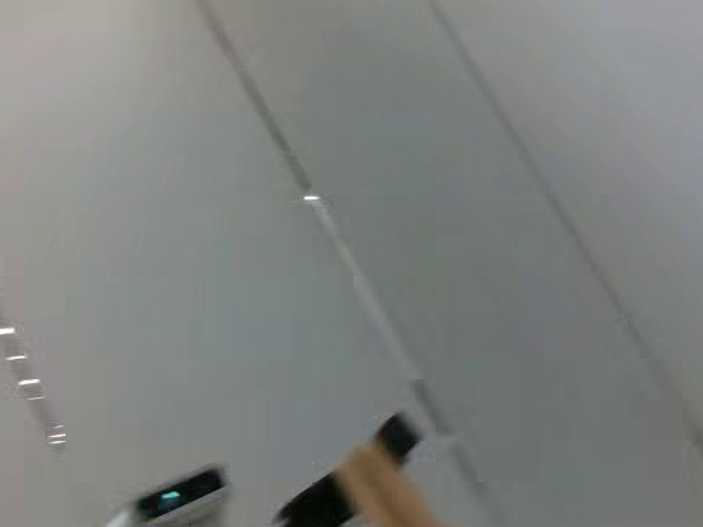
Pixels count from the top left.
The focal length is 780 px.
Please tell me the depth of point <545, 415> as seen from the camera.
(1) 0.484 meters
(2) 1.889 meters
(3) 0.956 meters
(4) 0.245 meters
3

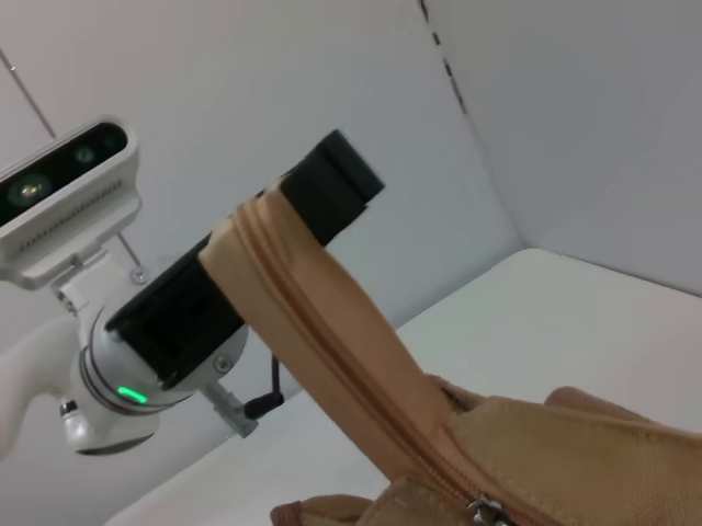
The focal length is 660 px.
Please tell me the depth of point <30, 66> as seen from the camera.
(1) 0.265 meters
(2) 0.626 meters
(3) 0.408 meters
2

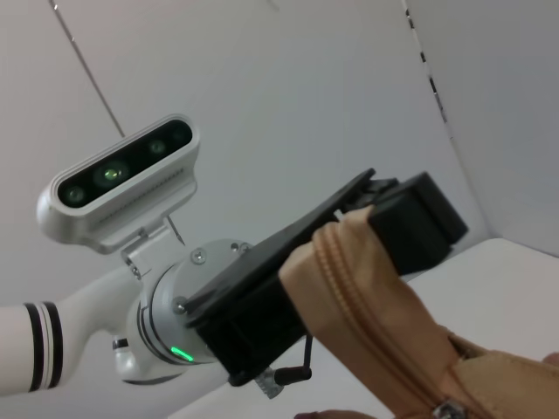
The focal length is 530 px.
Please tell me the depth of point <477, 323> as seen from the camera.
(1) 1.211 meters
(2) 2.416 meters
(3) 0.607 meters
3

